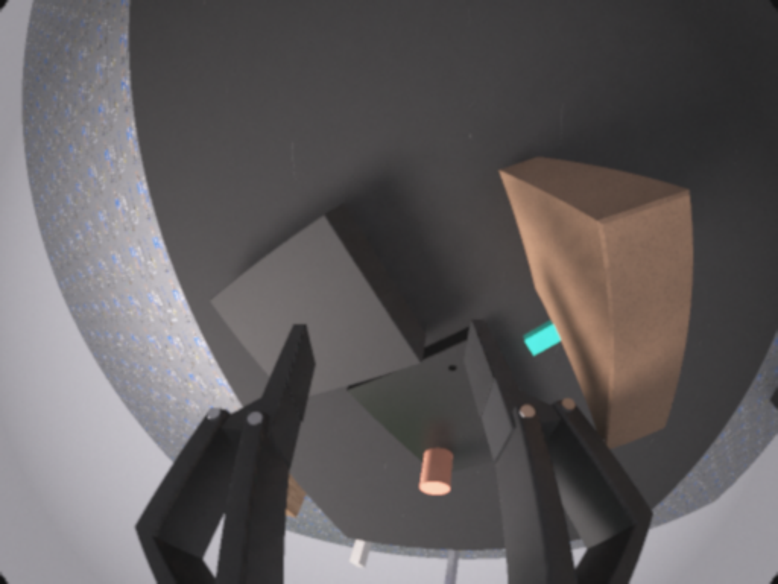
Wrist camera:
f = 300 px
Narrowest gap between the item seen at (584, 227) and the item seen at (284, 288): 8.5 cm
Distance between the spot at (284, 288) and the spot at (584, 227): 16.9 cm
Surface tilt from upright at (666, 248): 90 degrees
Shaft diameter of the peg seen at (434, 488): 2.8 cm
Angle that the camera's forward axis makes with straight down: 30 degrees
